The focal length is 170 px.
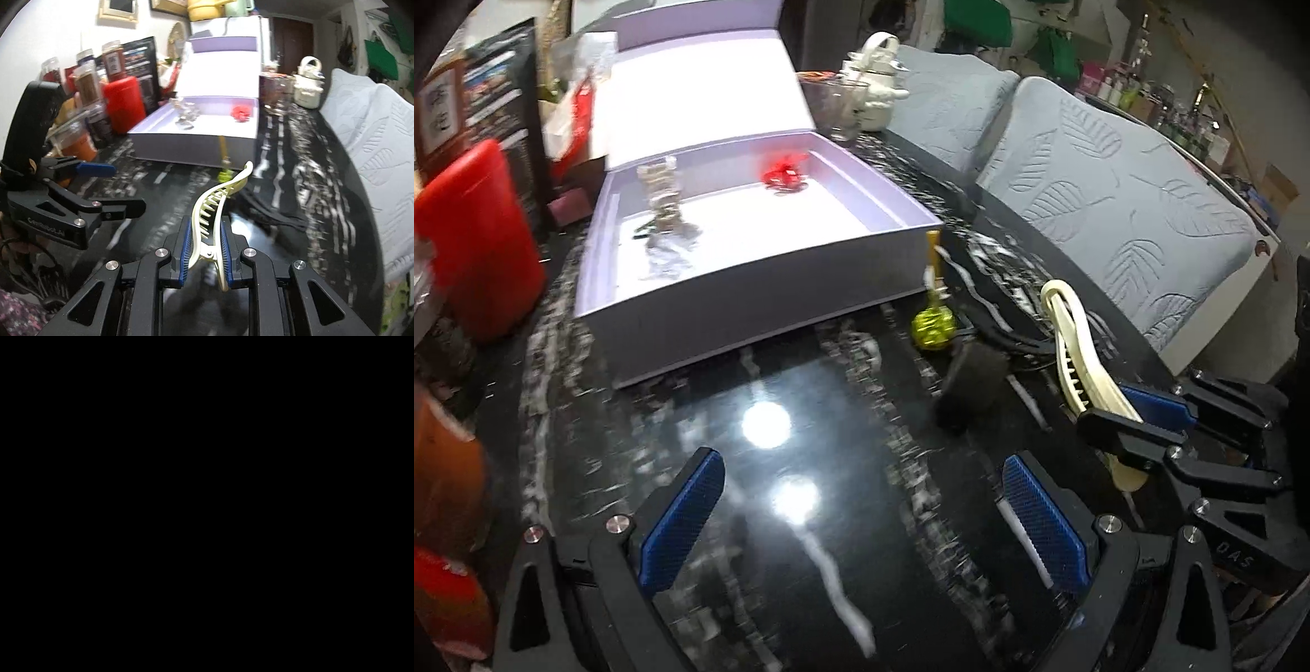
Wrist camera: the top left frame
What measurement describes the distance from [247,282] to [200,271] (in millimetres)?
99

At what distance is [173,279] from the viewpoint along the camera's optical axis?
6.0cm

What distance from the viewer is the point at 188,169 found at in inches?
10.65

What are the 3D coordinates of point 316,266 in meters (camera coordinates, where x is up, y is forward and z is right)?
(-0.103, 0.125, 0.118)

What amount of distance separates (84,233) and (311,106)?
659 mm

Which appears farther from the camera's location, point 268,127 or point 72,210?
point 268,127

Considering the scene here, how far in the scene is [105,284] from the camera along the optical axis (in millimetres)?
47

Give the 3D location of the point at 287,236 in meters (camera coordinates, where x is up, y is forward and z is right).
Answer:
(-0.077, 0.161, 0.093)

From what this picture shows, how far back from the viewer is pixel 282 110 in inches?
16.96

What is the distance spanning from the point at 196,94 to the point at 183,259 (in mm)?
427

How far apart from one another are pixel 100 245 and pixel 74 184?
19.0cm

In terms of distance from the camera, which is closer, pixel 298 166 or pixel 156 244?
pixel 156 244

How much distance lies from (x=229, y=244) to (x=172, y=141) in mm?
209

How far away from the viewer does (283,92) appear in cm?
40.2

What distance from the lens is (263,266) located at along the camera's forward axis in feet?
0.205

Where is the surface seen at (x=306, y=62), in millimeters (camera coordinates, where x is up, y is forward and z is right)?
(357, 390, 328)

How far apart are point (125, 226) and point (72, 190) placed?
18.1 cm

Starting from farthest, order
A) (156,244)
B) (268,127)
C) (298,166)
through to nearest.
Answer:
1. (268,127)
2. (298,166)
3. (156,244)

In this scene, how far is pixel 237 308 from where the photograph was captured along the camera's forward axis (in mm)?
107

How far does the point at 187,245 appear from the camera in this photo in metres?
0.084

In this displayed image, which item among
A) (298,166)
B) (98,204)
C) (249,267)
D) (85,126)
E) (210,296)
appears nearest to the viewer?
(249,267)

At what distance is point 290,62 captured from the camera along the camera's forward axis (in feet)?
8.976

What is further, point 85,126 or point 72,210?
point 85,126
